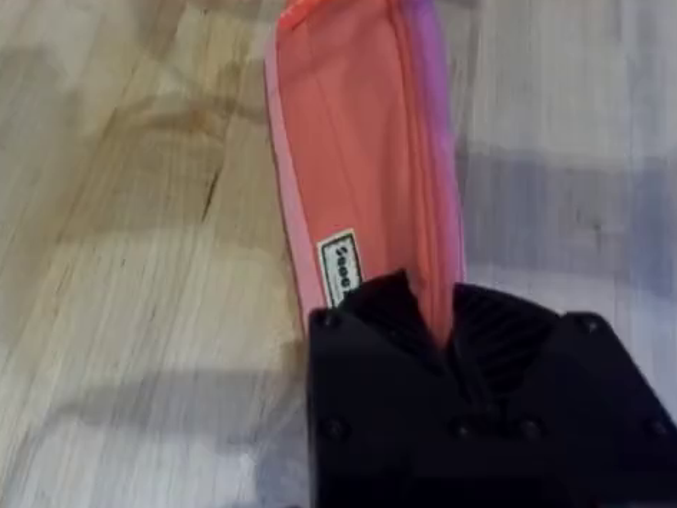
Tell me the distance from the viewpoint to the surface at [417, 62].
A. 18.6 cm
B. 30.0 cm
A
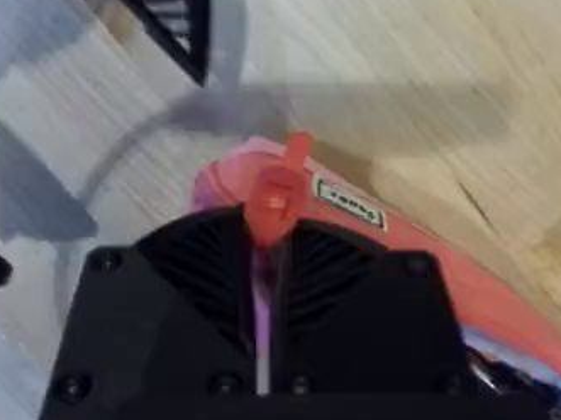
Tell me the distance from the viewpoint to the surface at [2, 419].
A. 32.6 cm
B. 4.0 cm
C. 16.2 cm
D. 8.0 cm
A
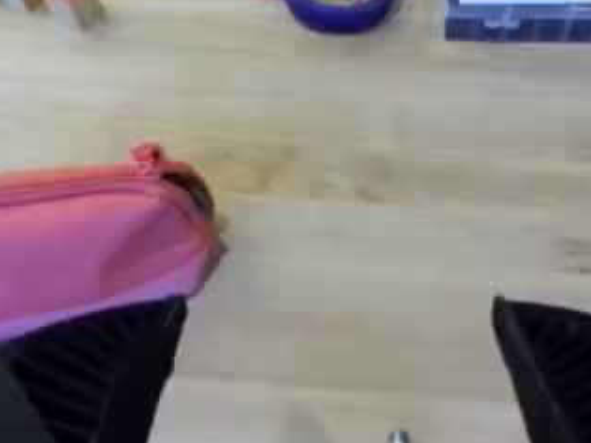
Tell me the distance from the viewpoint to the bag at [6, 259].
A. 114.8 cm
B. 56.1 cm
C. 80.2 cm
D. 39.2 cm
D
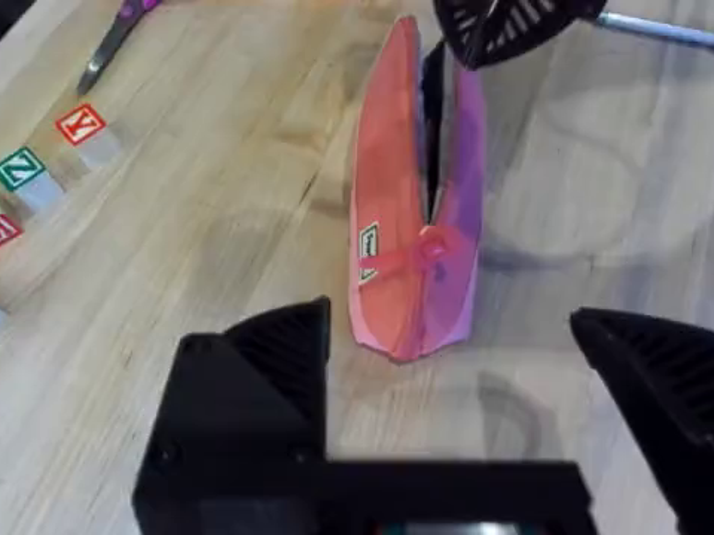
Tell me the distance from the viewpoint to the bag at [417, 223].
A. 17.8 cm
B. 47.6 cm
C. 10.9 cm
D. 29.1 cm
D
